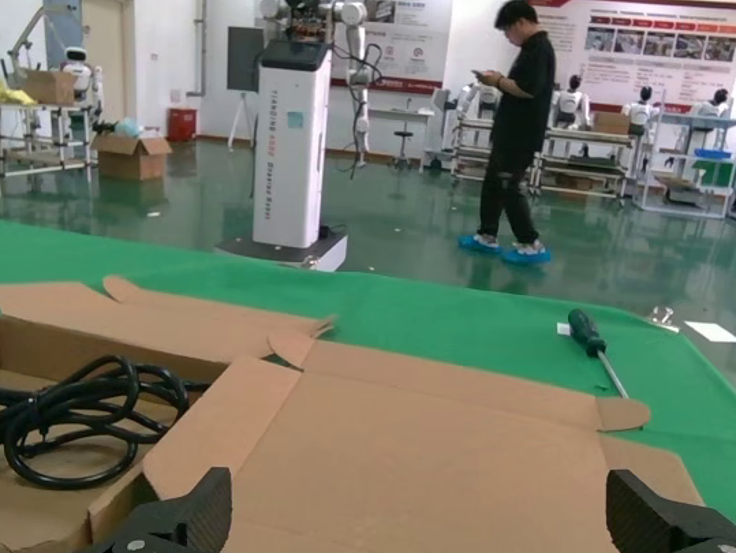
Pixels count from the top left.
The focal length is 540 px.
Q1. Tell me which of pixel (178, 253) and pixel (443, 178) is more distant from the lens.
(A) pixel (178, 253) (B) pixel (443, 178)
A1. B

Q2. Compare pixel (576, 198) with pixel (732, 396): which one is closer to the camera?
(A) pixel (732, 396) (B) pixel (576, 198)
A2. A

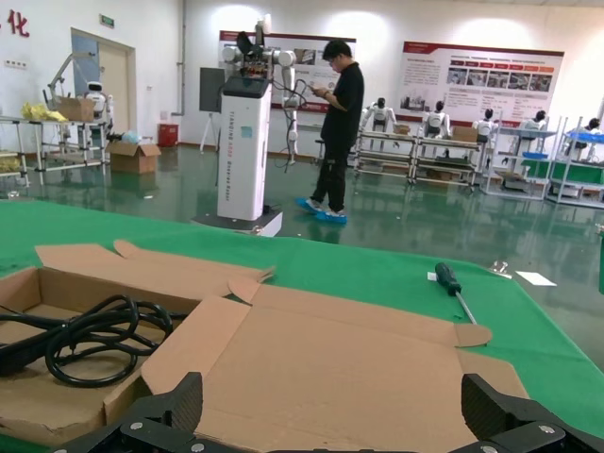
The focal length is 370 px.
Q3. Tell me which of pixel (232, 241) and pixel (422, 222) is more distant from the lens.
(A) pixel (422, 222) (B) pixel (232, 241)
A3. A

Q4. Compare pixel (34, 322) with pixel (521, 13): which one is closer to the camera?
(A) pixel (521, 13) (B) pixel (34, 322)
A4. B

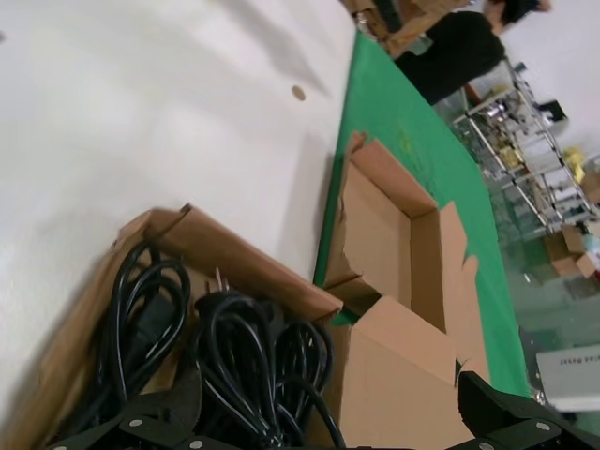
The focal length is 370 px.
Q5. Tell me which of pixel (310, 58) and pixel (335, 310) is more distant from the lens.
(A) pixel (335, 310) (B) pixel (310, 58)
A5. B

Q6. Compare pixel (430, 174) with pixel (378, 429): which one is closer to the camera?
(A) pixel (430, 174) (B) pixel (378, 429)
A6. B

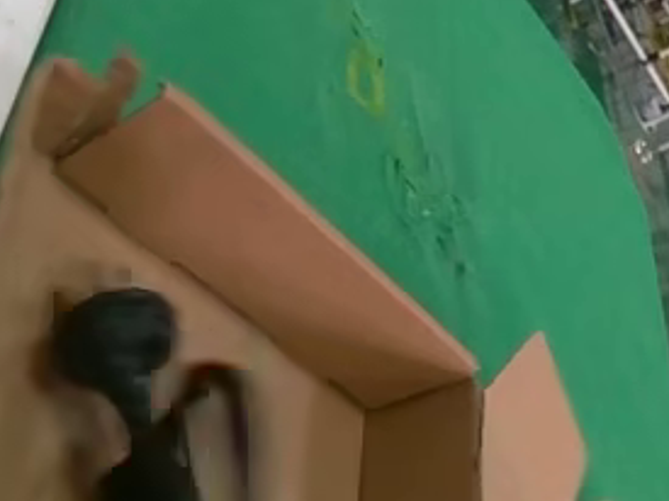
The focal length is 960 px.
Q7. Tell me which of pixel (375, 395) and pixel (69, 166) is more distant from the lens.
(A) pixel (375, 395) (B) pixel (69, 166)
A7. A

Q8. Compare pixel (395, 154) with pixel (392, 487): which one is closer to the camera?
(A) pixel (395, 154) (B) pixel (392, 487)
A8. B

